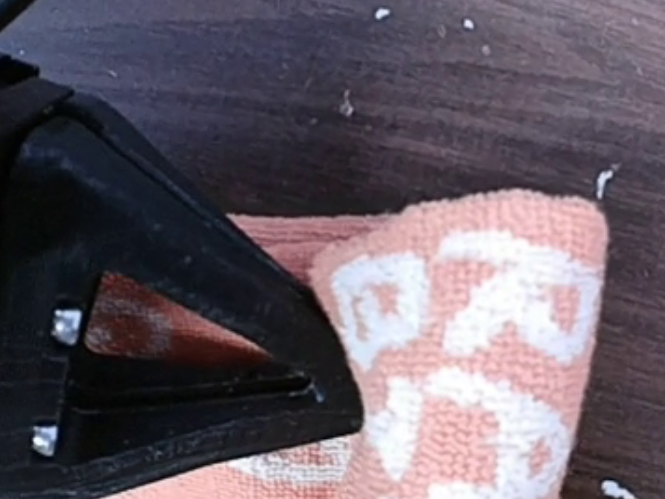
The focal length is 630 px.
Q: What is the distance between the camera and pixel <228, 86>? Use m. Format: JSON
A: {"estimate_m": 0.157}
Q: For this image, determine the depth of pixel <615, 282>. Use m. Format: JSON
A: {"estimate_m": 0.126}
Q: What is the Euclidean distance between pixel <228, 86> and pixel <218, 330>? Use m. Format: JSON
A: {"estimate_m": 0.064}
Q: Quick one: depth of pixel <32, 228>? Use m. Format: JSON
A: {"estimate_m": 0.075}
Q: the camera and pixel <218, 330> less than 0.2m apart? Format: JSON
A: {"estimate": true}
